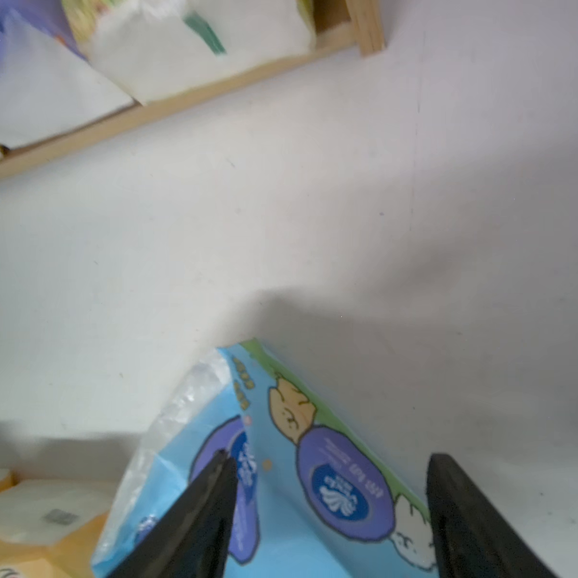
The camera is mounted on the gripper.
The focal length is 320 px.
Q1. What is the distance between the camera and the pale yellow pack at pixel (29, 534)?
A1. 0.149 m

Q2. Relative to the gripper, how far over to the left or right is the pale yellow pack at pixel (29, 534)?
A2. 0.136 m left

Q3. What vertical offset, in the gripper frame, lies between the pale yellow pack at pixel (29, 534) and the gripper's approach axis?
A3. 0.073 m down

